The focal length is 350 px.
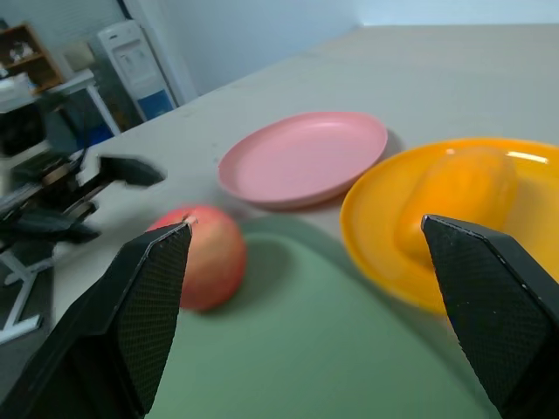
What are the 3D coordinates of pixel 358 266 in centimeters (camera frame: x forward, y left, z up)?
(23.5, -5.7, -3.9)

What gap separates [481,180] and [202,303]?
201 mm

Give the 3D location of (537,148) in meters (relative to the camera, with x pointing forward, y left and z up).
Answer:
(0.268, -0.206, 0.048)

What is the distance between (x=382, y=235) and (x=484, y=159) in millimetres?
87

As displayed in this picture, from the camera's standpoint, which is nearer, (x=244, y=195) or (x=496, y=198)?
(x=496, y=198)

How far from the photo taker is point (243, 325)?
245 mm

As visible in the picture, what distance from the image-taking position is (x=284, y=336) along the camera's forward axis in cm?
22.8

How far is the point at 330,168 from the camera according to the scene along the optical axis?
1.211 ft

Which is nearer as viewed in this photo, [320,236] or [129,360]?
[129,360]

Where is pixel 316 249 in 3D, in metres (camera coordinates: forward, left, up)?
(0.280, -0.034, -0.032)

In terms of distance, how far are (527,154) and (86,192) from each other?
1.250 ft

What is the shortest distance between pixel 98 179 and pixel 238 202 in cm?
14.0

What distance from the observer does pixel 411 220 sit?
22.0 centimetres

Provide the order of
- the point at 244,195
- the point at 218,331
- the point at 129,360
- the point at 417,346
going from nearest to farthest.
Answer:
the point at 129,360 < the point at 417,346 < the point at 218,331 < the point at 244,195

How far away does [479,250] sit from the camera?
0.244 feet

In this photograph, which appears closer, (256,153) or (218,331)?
(218,331)

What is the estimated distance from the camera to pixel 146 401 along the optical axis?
68 millimetres

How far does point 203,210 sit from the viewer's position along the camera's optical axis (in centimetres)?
26.3

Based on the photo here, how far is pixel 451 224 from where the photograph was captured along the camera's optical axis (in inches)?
3.45

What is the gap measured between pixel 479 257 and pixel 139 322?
7.2 cm

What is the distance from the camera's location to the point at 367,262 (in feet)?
0.799

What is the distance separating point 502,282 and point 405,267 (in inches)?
7.03

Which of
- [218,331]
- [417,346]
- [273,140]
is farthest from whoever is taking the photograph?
[273,140]
